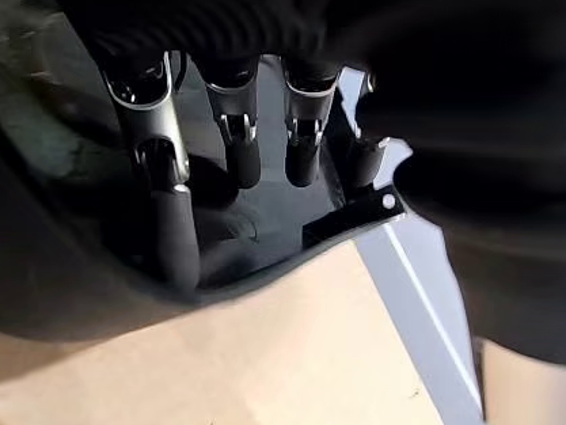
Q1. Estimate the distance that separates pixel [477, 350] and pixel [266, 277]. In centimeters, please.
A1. Approximately 7.4 cm.

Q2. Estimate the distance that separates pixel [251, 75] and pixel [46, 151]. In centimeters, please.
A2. Approximately 6.5 cm.

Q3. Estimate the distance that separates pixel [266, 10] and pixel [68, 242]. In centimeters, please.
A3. Approximately 8.0 cm.

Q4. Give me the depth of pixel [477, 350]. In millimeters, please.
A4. Around 96 mm.

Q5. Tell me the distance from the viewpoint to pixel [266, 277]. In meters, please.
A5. About 0.150 m.

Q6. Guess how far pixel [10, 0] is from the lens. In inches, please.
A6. 5.7 in from the camera.

